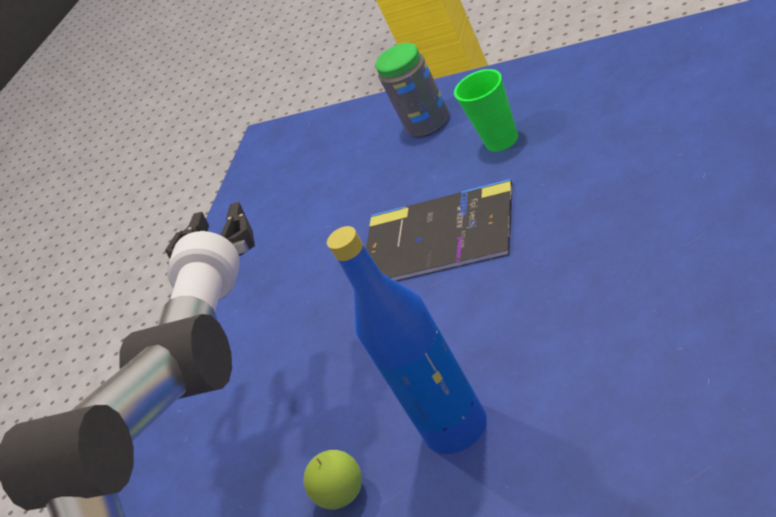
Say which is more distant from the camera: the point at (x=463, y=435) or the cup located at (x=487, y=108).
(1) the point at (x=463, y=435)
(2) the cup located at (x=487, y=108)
2

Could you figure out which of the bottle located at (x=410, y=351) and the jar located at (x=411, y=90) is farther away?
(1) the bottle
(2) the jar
2

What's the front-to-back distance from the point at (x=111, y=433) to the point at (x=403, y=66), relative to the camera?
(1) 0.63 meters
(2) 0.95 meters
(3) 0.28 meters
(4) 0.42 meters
1

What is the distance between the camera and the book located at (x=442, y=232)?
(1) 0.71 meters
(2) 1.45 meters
2

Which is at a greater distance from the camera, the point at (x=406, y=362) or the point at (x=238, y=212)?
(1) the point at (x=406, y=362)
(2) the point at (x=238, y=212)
2

